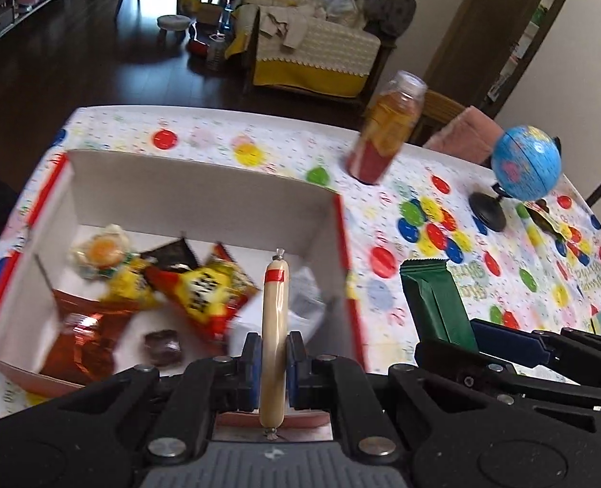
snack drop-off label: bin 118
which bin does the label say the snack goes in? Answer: bin 118
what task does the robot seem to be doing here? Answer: moving packaged snacks in or out of a box
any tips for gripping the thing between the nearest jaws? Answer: Use a light, even grip around the middle so the soft stick doesn't squash or burst its wrapper.
I want to know how far the spot at pixel [138, 7] is from the camera. Reply in plain English. Answer: Approximately 270 centimetres.
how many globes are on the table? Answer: There is one globe on the table.
